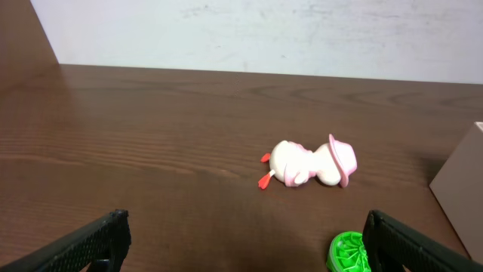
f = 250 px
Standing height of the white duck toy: 5.1 cm
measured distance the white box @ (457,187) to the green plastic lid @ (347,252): 15.5 cm
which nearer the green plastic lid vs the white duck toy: The green plastic lid
